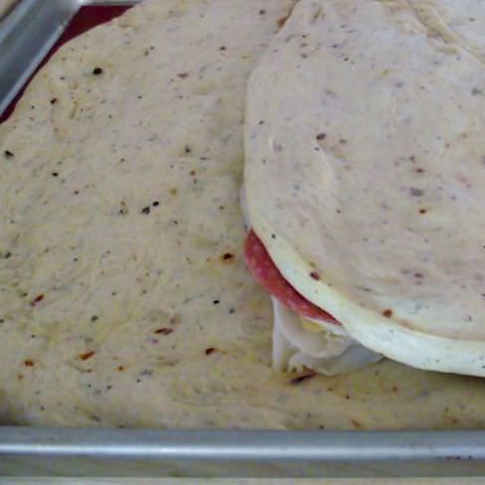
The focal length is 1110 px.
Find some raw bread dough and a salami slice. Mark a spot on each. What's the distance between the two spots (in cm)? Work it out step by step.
Raw bread dough: pixel (439, 182), depth ≈ 50.4 cm
Salami slice: pixel (278, 280), depth ≈ 49.1 cm
Gap across the image ≈ 8.5 cm
Depth gap = 50.4 - 49.1 = 1.3 cm
Total distance = √(gap across the image² + depth gap²) = √(8.5² + 1.3²) = 8.6 cm
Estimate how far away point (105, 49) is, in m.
0.667
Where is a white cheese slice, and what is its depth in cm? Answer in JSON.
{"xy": [315, 346], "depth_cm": 49.3}
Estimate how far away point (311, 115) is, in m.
0.541
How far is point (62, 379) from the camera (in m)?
0.501
